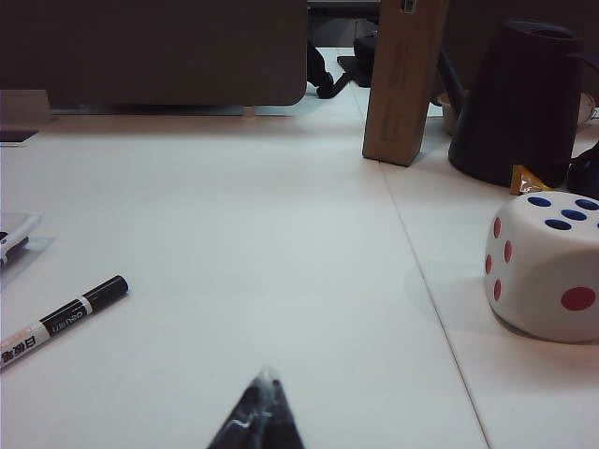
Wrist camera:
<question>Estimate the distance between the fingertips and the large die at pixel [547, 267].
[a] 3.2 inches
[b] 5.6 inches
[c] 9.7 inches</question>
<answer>[c]</answer>
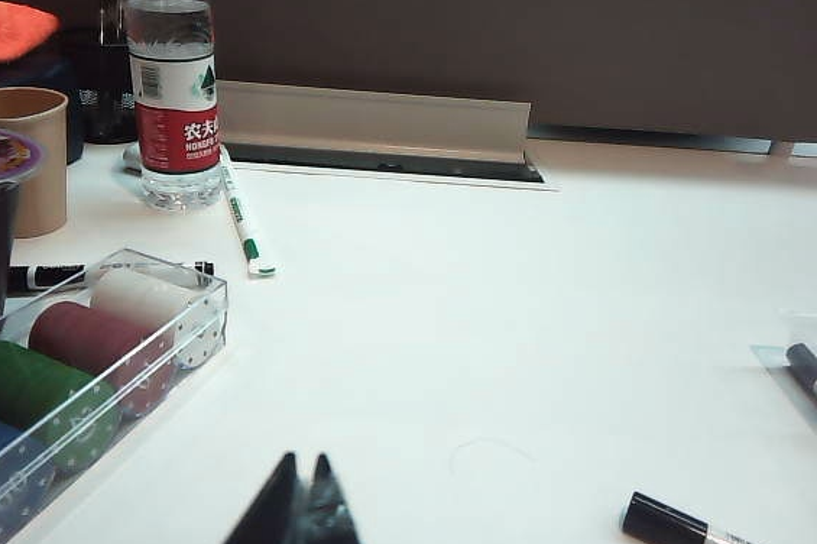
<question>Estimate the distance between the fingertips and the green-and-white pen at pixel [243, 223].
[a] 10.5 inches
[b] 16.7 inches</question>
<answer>[b]</answer>
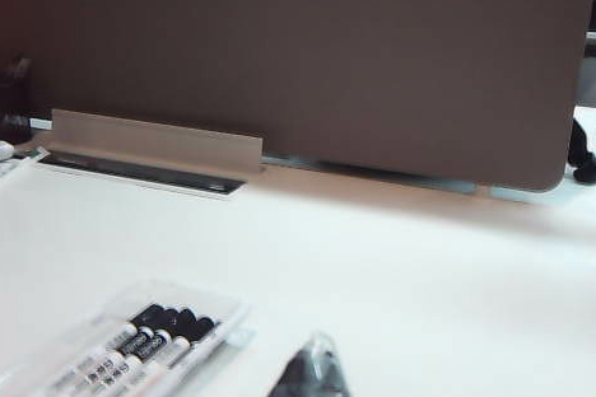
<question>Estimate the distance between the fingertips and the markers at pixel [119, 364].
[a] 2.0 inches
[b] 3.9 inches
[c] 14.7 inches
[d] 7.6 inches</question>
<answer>[c]</answer>
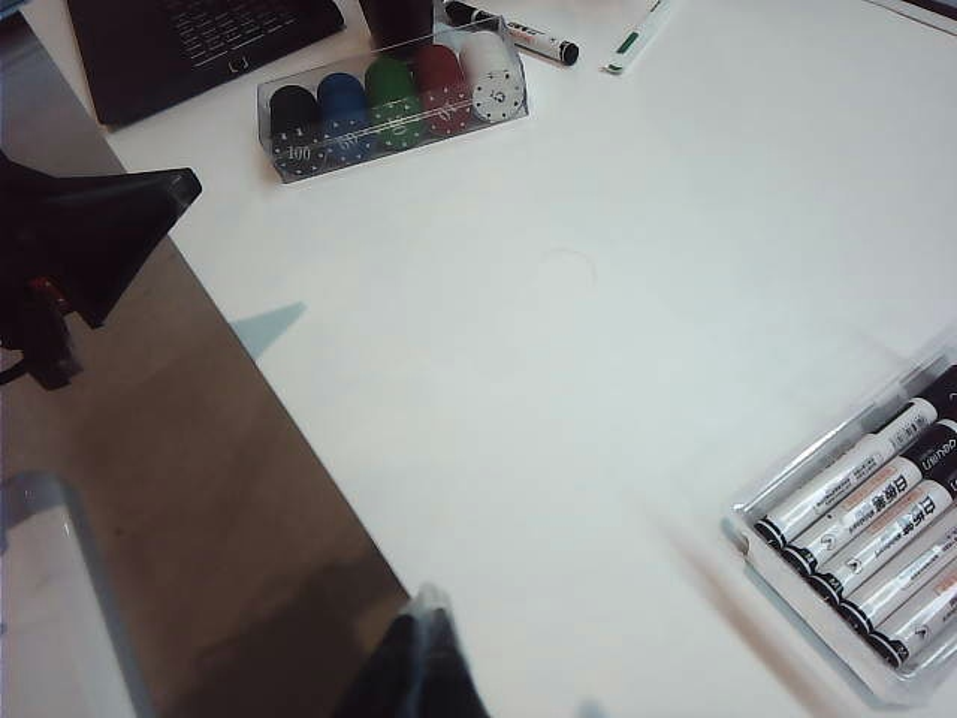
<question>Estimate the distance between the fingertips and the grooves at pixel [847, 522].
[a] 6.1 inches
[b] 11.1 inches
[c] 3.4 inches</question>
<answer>[b]</answer>
